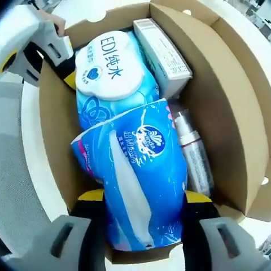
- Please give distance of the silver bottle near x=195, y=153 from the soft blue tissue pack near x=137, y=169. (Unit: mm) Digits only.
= 83
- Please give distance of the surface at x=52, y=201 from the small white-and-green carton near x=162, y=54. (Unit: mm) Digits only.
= 295
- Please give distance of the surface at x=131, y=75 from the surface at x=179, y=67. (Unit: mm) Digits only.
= 48
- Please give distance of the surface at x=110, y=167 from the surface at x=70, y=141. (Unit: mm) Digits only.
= 73
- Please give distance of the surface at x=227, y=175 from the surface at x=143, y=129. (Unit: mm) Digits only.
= 101
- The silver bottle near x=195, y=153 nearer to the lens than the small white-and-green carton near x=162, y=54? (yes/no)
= No
